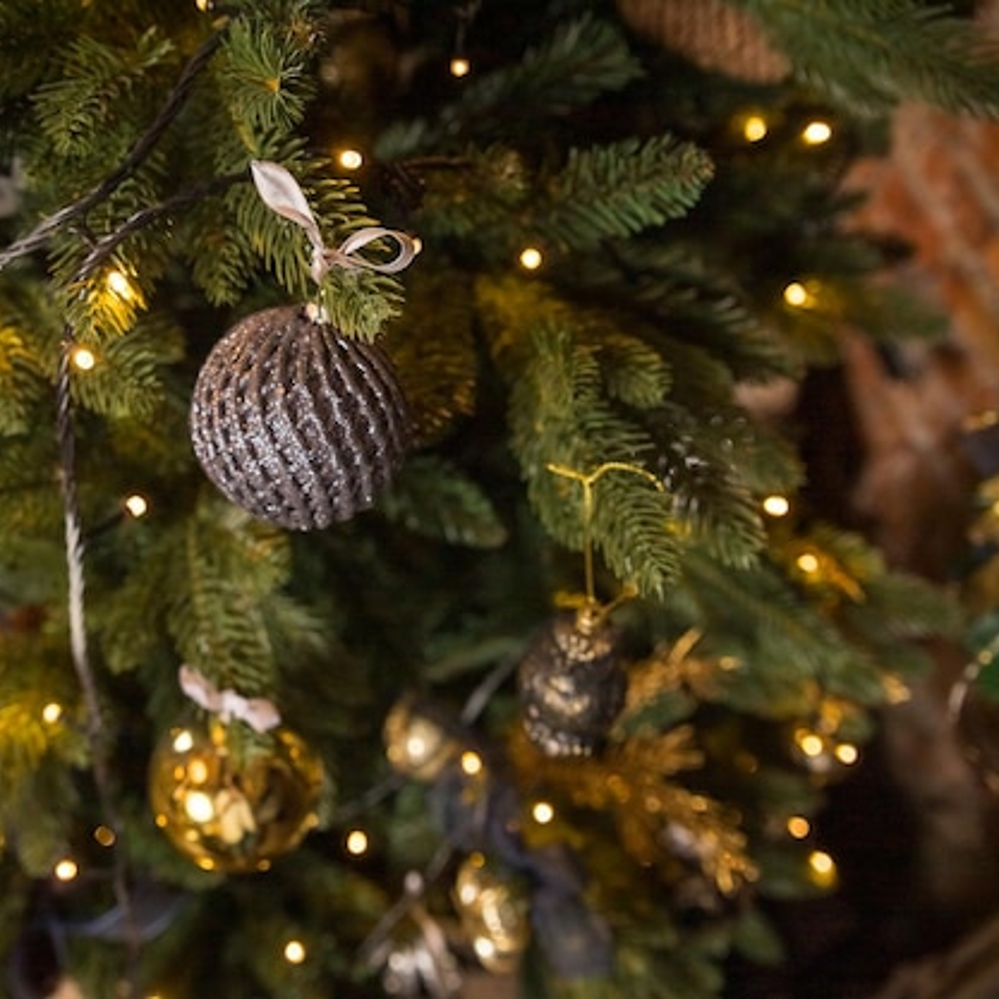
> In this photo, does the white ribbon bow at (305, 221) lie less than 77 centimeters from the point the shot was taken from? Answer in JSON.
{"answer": true}
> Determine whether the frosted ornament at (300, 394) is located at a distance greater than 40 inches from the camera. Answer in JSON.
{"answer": false}
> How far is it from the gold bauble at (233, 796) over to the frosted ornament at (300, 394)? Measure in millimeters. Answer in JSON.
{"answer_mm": 216}
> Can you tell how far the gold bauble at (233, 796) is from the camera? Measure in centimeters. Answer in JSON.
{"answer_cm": 64.2}
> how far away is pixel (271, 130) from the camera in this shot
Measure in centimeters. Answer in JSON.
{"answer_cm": 50.5}
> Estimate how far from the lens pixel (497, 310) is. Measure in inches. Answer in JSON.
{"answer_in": 25.7}
